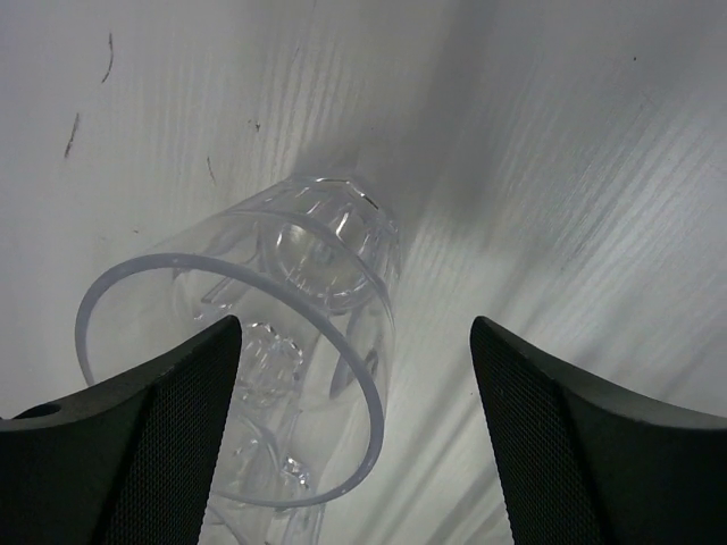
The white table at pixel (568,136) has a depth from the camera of 5.7 inches.
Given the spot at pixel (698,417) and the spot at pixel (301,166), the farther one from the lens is the spot at pixel (301,166).
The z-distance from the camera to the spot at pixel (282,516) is 11.6 inches.
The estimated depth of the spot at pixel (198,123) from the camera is 6.8 inches.
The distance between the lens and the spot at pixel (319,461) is 10.0 inches.
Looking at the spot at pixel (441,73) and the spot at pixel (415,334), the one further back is the spot at pixel (415,334).
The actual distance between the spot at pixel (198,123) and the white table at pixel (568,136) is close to 5.3 inches.
